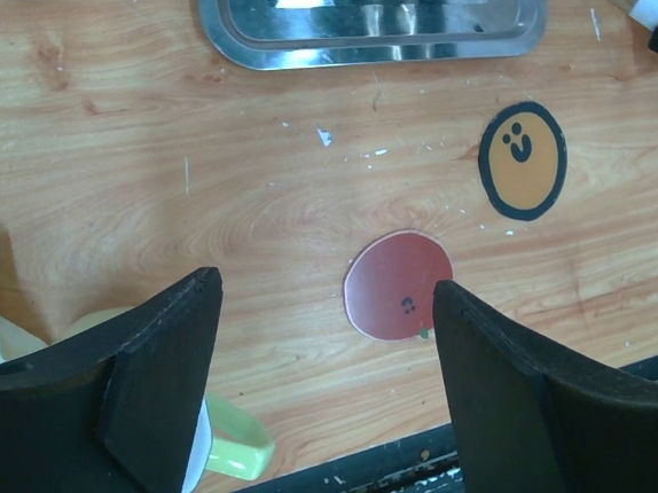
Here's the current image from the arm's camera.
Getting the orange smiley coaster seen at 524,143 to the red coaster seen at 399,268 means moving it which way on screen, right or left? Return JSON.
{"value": "left"}
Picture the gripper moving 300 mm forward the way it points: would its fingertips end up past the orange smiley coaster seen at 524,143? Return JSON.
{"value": true}
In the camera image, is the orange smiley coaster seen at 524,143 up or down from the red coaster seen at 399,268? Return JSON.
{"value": "up"}
